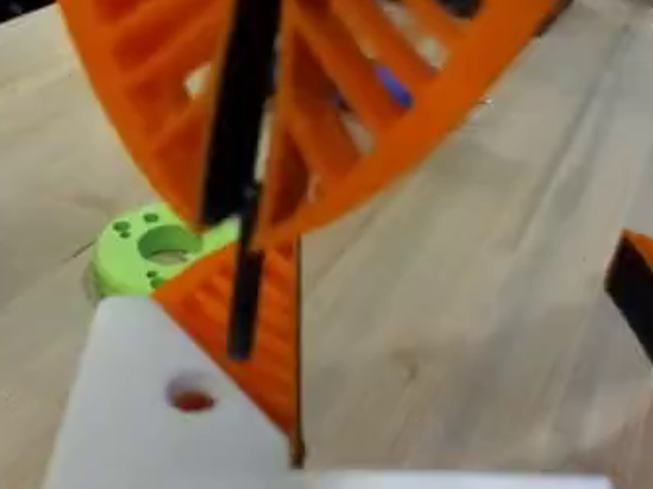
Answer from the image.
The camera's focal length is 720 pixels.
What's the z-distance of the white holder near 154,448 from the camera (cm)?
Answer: It's about 9.8 centimeters away.
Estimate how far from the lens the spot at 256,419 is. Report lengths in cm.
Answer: Somewhere near 10.5 centimeters.
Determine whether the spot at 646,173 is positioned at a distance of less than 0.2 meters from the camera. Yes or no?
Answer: No.
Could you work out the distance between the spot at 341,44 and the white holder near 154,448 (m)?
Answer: It comes to 0.069 meters.
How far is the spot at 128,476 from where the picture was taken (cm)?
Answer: 9.4 centimeters from the camera.
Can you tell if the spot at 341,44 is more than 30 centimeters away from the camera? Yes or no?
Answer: No.
